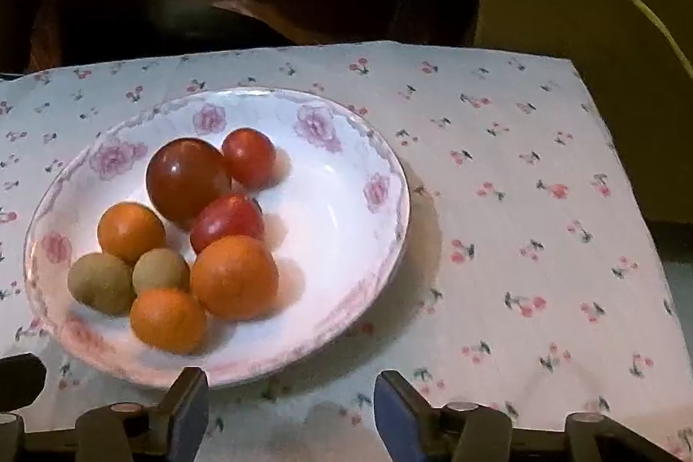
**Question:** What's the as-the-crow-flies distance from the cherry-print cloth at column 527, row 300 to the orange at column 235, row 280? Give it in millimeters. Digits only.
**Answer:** 130

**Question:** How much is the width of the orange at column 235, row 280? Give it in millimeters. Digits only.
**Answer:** 36

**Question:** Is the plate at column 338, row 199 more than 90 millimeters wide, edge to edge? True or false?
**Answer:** true

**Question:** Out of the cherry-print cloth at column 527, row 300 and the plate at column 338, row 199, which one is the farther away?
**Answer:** plate

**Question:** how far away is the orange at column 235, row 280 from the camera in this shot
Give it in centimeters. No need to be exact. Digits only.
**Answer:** 23

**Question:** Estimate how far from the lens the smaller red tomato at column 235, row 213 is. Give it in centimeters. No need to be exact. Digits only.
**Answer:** 25

